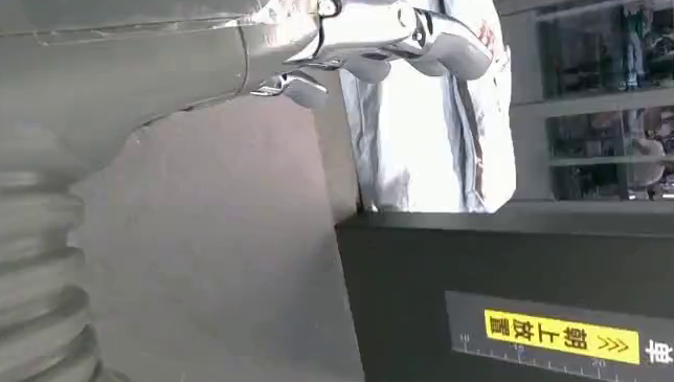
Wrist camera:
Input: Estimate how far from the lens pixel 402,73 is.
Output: Somewhere near 382 millimeters.
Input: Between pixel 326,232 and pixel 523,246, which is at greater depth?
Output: pixel 326,232
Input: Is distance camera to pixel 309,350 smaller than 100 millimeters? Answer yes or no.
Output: no
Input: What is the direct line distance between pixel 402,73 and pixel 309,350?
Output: ~233 millimeters
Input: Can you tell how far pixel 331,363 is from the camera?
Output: Maybe 346 millimeters.
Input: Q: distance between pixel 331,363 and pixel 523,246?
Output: I get 172 millimeters.
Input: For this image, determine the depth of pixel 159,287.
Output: About 242 millimeters.
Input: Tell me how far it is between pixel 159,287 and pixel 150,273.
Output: The distance is about 9 millimeters.
